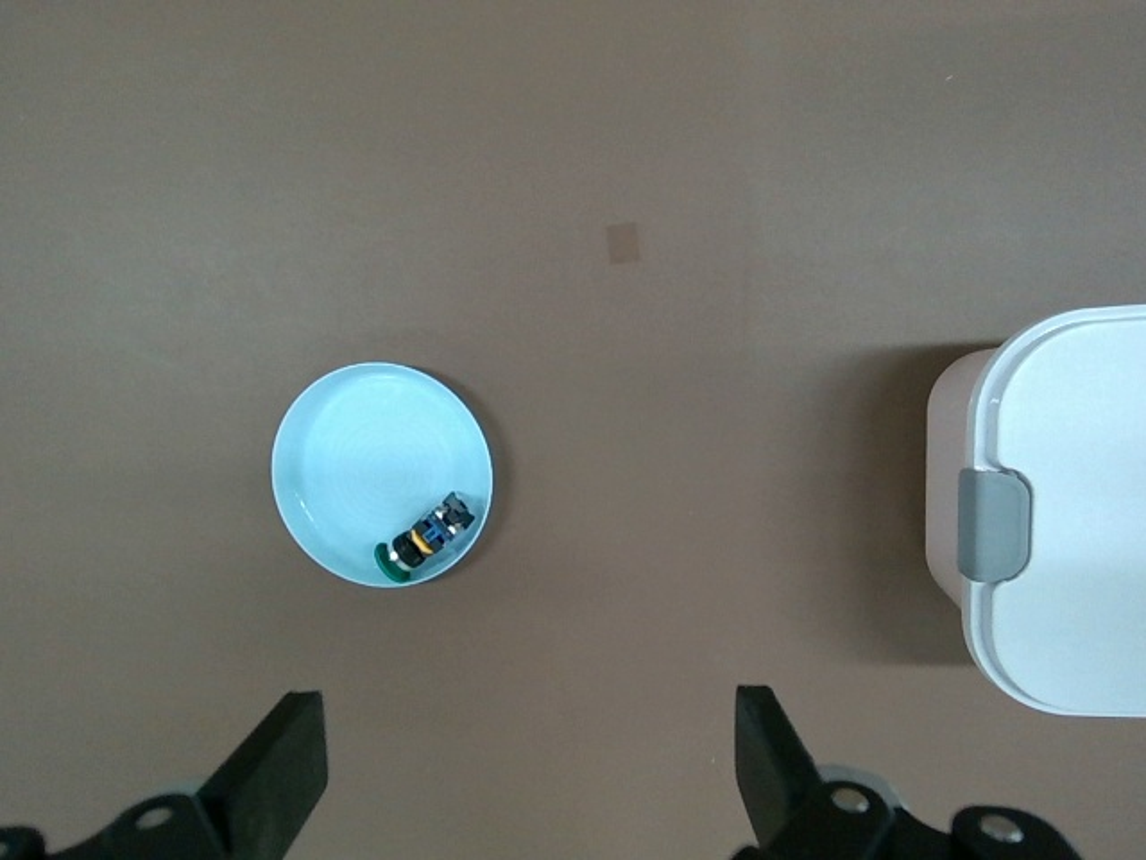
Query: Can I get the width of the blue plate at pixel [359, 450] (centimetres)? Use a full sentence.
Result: The span of the blue plate at pixel [359, 450] from edge to edge is 18.7 centimetres.
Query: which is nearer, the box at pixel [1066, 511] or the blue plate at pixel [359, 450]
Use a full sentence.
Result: Looking at the box at pixel [1066, 511] and the blue plate at pixel [359, 450], the camera sits closer to the box.
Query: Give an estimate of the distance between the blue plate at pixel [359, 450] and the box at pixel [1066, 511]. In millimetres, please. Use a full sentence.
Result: The 3D distance between the blue plate at pixel [359, 450] and the box at pixel [1066, 511] comes to 496 millimetres.
